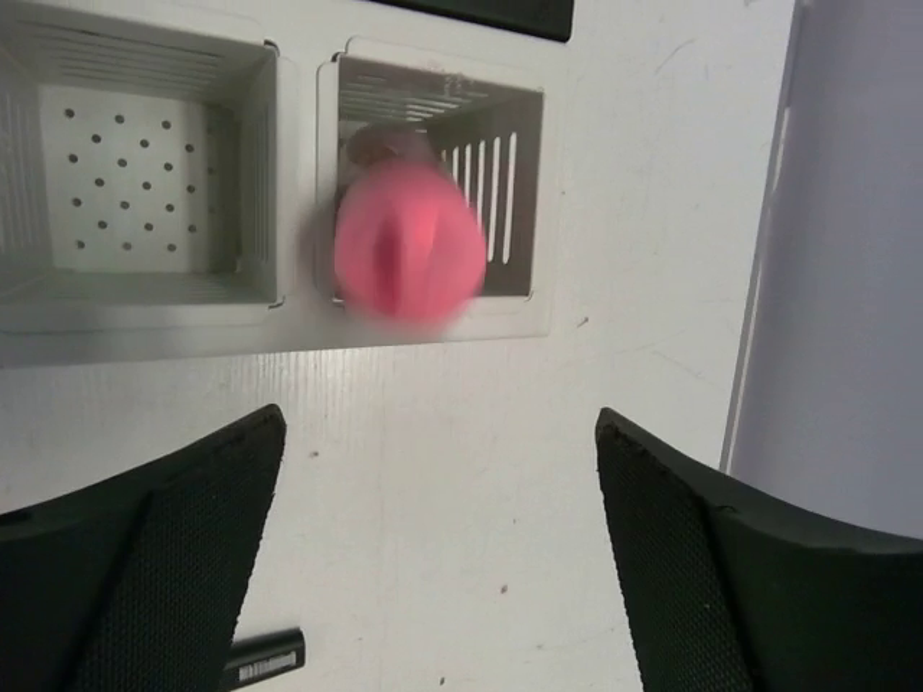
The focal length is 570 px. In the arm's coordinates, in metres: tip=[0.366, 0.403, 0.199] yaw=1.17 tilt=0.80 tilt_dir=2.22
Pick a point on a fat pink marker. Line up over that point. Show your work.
Fat pink marker: at (408, 257)
Going straight down, the gripper lands at: (297, 319)
Offset right in the picture ≈ -0.005 m, ignoring height (the point only appears right of the landing spot because of the viewpoint)
Offset up in the picture ≈ 0.042 m
Picture right, in the arm's axes = (cos(yaw), sin(yaw)) = (cos(1.17), sin(1.17)) = (0.390, 0.921)
Picture up, in the arm's axes = (-sin(yaw), cos(yaw)) = (-0.921, 0.390)
Move = offset right × picture right + offset up × picture up = -0.005 × (0.390, 0.921) + 0.042 × (-0.921, 0.390) = (-0.041, 0.012) m
Target = tip + move = (0.366, 0.403) + (-0.041, 0.012) = (0.325, 0.415) m
Distance to move = √((-0.041)² + 0.012²) = 0.043 m
Lined up already (within 0.02 m)? 0.043 ≥ 0.02, so no
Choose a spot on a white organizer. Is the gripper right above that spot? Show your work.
White organizer: at (159, 339)
Going straight down, the gripper lands at: (297, 319)
Offset right in the picture ≈ -0.065 m
Offset up in the picture ≈ 0.017 m, ignoring height (the point only appears below the landing spot because of the viewpoint)
Picture right, in the arm's axes = (cos(yaw), sin(yaw)) = (cos(1.17), sin(1.17)) = (0.390, 0.921)
Picture up, in the arm's axes = (-sin(yaw), cos(yaw)) = (-0.921, 0.390)
Move = offset right × picture right + offset up × picture up = -0.065 × (0.390, 0.921) + 0.017 × (-0.921, 0.390) = (-0.041, -0.053) m
Target = tip + move = (0.366, 0.403) + (-0.041, -0.053) = (0.325, 0.350) m
Distance to move = √((-0.041)² + (-0.053)²) = 0.067 m
Lined up (within 0.02 m)? 0.067 ≥ 0.02, so no
